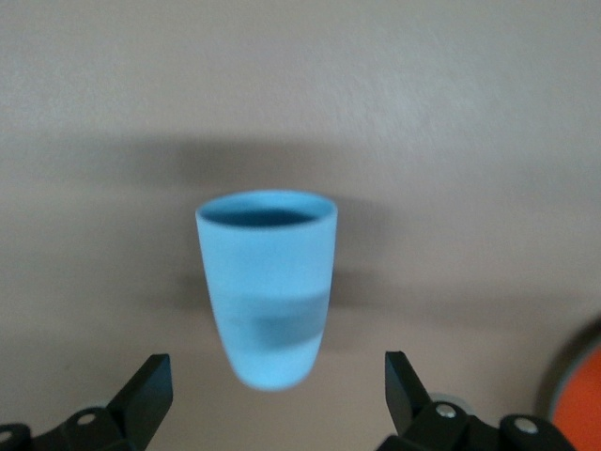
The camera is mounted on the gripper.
cup pixel: (269,286)
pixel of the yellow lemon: Not found.
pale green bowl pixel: Pale green bowl not found.
